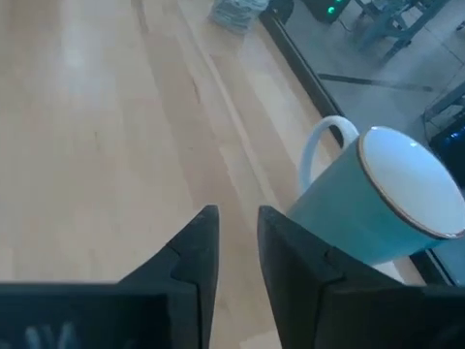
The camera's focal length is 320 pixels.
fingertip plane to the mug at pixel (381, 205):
3.6 inches
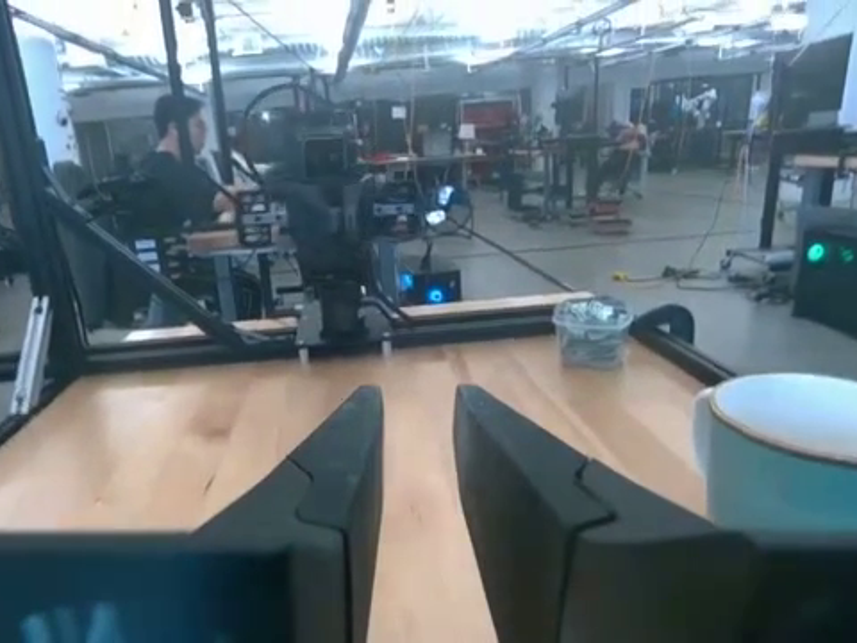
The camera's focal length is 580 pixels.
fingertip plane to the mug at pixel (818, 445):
4.8 inches
